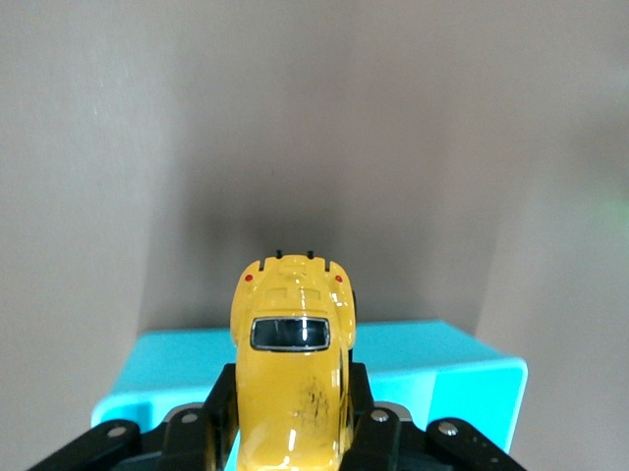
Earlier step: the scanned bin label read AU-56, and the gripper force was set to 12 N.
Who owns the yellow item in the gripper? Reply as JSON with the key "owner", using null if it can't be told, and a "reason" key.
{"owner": null, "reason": "The photo doesn't show who owns it."}
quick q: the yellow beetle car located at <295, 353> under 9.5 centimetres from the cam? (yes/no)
No
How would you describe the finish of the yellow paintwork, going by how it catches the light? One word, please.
Glossy
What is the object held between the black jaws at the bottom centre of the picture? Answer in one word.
Car
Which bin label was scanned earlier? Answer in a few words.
Bin label AU-56
